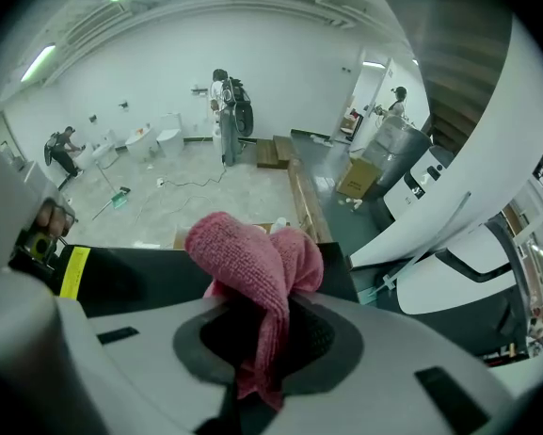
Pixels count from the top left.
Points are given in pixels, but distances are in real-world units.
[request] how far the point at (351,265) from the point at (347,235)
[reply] The distance of the point at (351,265) from the point at (347,235) is about 0.40 metres.
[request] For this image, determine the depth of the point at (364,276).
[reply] The distance between the camera and the point at (364,276) comes out to 1.13 metres.
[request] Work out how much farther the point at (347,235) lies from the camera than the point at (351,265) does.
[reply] Relative to the point at (351,265), the point at (347,235) is further back by 0.31 metres.
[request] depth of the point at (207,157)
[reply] In this image, the depth of the point at (207,157) is roughly 2.41 metres.
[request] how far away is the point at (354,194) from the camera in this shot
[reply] The camera sees the point at (354,194) at a depth of 1.77 metres.
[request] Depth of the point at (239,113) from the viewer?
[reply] As far as I can tell, the point at (239,113) is 1.80 metres from the camera.
